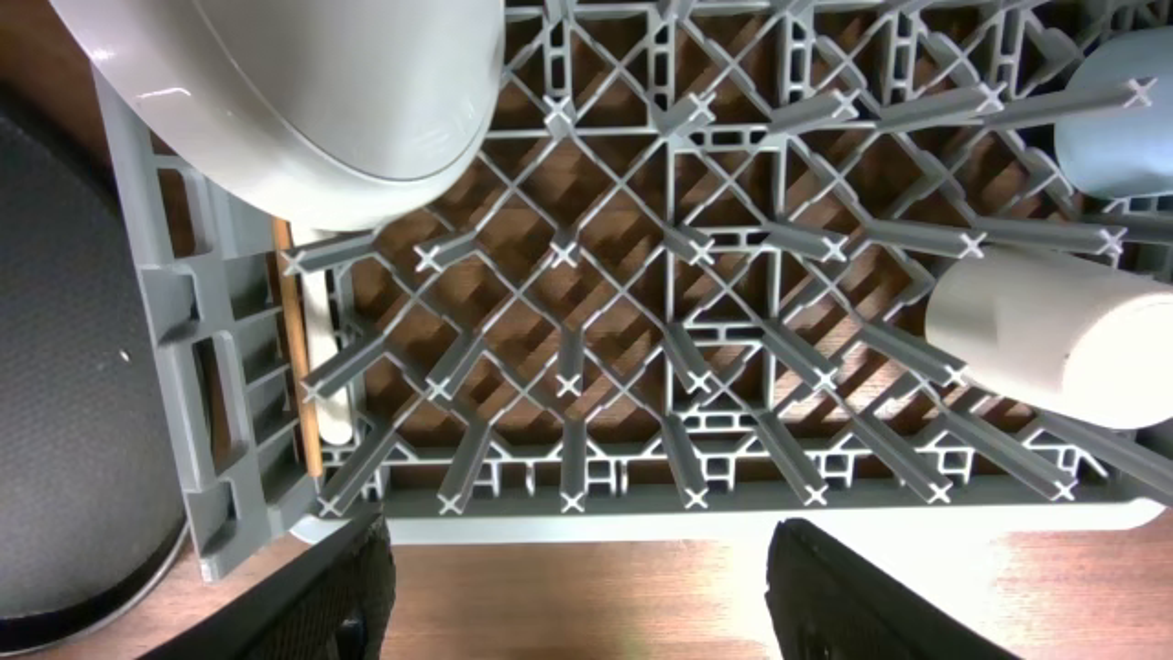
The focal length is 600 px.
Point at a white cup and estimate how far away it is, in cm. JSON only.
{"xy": [1063, 340], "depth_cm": 22.9}
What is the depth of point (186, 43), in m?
0.135
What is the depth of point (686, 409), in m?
0.330
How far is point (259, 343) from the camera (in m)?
0.299
